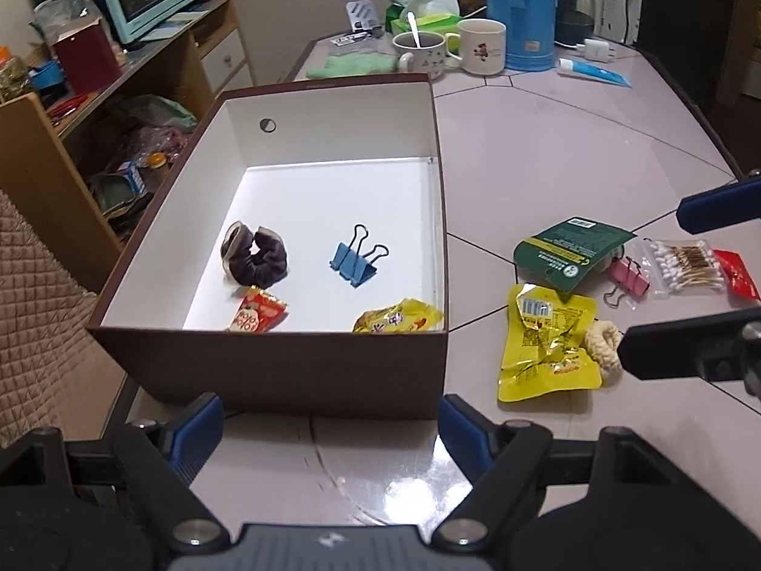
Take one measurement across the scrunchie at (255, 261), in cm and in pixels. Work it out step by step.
Real size ≈ 6.0 cm
Edges: (247, 288), (262, 226)
Size in pixels = √((262 − 247)² + (288 − 226)²) = 64 px
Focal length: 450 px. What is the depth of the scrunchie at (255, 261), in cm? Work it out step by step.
Depth = focal length × real size / size in pixels = 450 × 6.0 / 64 = 42.2 cm
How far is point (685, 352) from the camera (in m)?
0.098
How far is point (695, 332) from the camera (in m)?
0.095
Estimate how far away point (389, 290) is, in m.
0.412
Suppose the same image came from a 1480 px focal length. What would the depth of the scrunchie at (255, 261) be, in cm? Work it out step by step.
Depth = focal length × real size / size in pixels = 1480 × 6.0 / 64 = 138.8 cm
